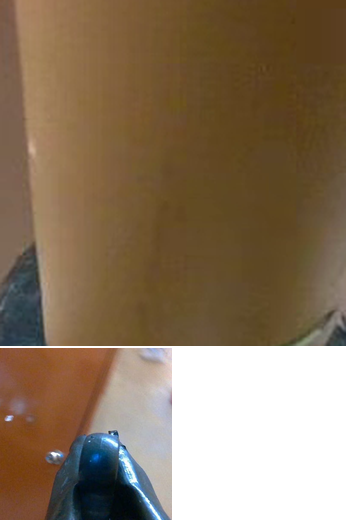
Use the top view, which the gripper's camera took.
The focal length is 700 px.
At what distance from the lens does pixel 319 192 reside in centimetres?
5.8

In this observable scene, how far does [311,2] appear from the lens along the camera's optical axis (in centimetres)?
4.7

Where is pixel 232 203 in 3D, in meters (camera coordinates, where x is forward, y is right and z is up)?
(0.057, 0.005, -0.003)

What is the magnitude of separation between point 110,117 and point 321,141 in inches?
0.63

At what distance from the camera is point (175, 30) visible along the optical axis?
0.049m

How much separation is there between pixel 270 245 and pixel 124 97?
0.060ft

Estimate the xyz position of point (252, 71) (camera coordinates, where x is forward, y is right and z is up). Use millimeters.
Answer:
(50, 5, 7)

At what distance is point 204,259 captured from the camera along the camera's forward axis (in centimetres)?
6.1

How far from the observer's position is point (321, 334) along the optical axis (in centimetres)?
6.3

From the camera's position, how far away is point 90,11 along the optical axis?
0.051 m

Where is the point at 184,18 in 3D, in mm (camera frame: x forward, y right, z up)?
(48, 1, 10)

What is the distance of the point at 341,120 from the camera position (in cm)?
5.3

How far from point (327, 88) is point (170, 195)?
15 millimetres

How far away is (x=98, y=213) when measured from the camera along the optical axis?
61 mm

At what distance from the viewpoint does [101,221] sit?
61 millimetres
